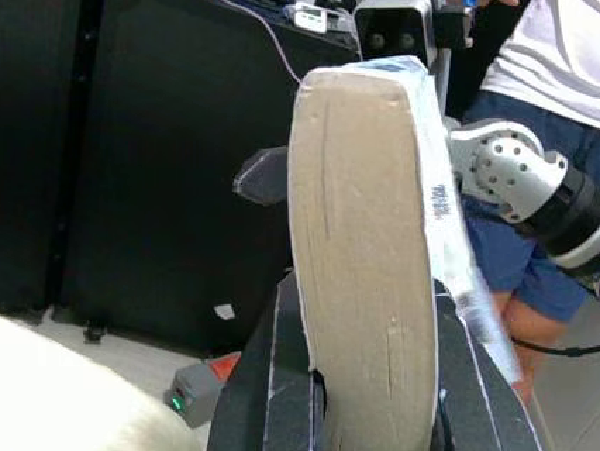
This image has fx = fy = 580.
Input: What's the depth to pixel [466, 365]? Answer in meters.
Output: It's roughly 0.075 m from the lens.
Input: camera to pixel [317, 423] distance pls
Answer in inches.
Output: Pixel [317, 423] sits about 2.6 in away.
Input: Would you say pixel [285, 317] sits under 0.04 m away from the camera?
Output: No.
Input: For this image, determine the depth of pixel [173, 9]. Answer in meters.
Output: Somewhere near 0.963 m.
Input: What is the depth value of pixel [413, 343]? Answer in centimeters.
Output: About 6.9 cm.
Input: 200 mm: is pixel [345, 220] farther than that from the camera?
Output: No.
